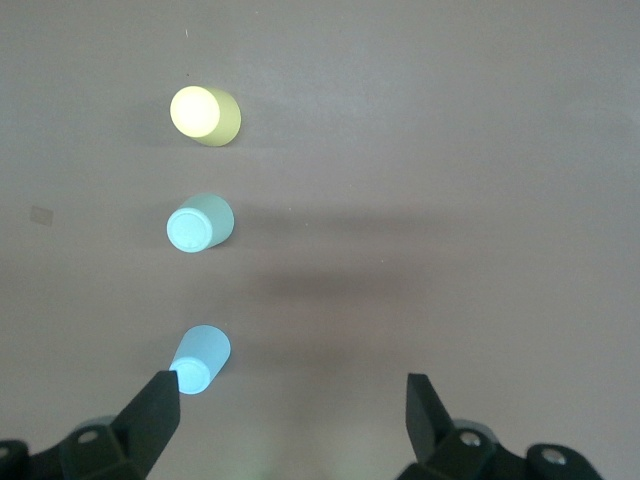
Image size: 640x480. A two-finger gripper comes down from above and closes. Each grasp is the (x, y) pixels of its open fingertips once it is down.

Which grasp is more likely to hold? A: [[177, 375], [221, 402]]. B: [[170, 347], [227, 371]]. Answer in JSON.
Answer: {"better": "B", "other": "slips"}

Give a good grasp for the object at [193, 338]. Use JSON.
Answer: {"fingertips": [[174, 348], [221, 373]]}

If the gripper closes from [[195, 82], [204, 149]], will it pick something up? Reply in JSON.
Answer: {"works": true}

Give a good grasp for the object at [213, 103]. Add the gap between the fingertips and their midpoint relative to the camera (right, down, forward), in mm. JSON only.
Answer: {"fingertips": [[200, 148], [215, 80]], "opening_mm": 82, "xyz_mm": [-140, -155, 471]}

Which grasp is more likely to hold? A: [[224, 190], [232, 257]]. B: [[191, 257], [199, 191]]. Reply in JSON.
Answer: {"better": "B", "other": "slips"}

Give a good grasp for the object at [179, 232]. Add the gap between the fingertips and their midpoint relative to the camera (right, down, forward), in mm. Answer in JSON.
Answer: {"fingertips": [[182, 198], [218, 252]], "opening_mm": 81, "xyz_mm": [-152, -20, 484]}

